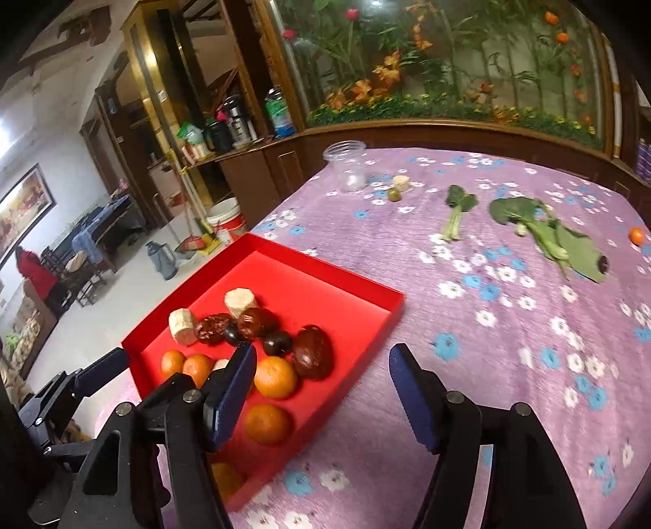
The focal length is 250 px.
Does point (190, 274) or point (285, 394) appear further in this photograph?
point (190, 274)

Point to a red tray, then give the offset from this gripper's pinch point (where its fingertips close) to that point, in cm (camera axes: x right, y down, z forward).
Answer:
(366,296), offset (4.3, -2.1, 11.4)

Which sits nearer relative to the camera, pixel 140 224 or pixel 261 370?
pixel 261 370

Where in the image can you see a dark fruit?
[601,265]

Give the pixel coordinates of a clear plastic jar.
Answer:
(346, 164)

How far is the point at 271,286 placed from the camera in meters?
0.293

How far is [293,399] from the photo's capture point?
7.48 inches

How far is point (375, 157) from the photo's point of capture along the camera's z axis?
56.1 cm

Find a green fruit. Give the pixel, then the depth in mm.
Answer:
(393, 193), 378 mm

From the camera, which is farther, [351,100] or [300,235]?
[351,100]

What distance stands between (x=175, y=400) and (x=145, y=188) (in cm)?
384.9

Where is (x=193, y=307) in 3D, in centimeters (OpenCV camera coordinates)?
(-16.7, 3.5, 29.5)

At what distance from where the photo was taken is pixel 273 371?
0.182 meters

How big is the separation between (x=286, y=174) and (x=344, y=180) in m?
1.118

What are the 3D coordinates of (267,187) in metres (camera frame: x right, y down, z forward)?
(-0.344, -0.588, 1.477)

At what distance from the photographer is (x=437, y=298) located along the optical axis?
0.231 m

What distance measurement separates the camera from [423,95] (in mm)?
908

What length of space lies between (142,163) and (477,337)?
398.2 cm

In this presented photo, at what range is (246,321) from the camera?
21.0 centimetres

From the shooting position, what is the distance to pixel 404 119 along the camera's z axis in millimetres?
996

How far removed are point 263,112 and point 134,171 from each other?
2603 mm
